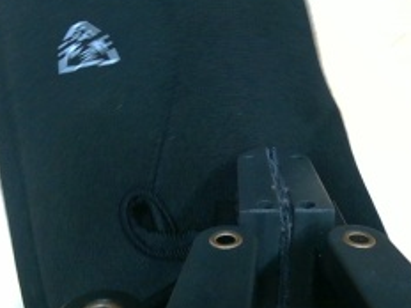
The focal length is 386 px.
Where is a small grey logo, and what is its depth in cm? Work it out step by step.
Location: (87, 50)
Edge pixels: (58, 50), (109, 40)
Size in the image = √((109 − 58)² + (50 − 40)²) = 52 px
Physical size ≈ 2.0 cm
Distance from the camera = focal length × physical size / size in the image = 386 × 2.0 / 52 = 14.8 cm
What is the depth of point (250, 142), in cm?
15.0
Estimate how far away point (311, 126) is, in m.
0.16
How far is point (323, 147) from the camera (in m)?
0.16
